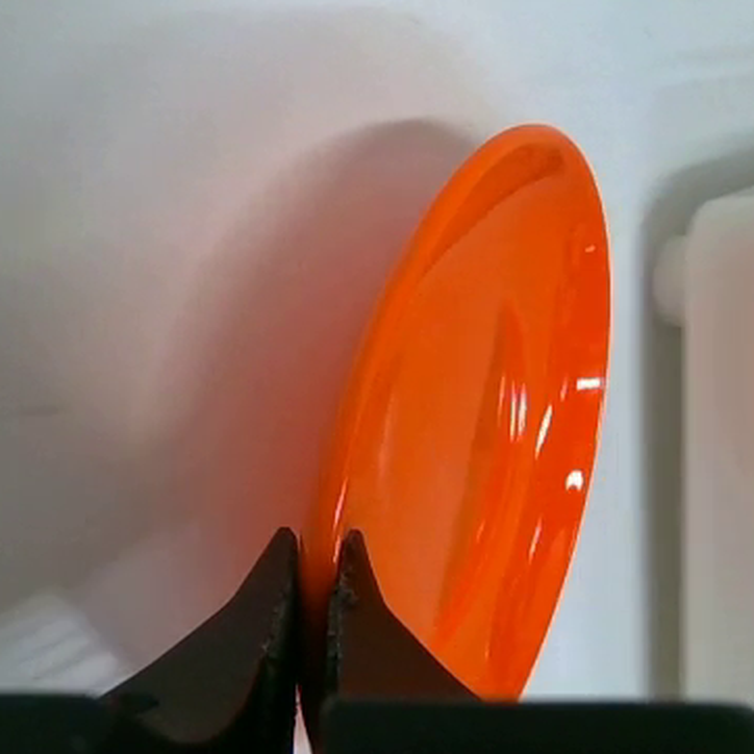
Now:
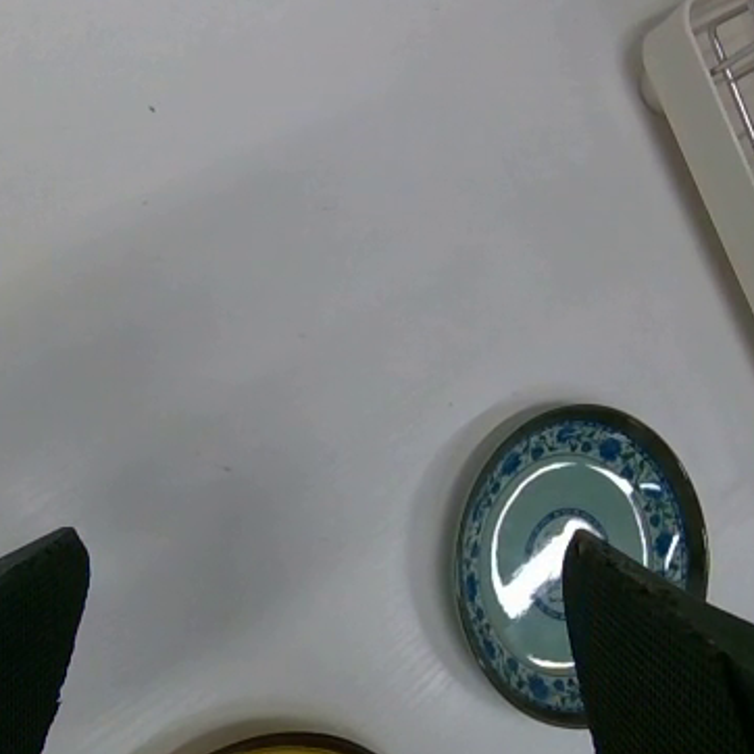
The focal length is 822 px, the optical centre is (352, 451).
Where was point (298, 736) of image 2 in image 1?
out of view
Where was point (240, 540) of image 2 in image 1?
out of view
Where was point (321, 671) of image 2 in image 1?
out of view
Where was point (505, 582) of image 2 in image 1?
out of view
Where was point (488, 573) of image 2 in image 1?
out of view
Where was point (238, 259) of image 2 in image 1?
out of view
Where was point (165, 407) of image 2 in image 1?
out of view
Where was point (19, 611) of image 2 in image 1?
on the gripper
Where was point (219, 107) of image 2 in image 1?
out of view
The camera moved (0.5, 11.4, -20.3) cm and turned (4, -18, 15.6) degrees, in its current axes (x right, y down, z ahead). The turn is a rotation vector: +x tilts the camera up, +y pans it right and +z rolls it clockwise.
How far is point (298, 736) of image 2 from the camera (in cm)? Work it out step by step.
In image 1: out of view, so can't triangulate
Estimated depth ≈ 31.9 cm
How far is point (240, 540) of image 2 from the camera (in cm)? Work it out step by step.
In image 1: out of view, so can't triangulate
Estimated depth ≈ 32.8 cm
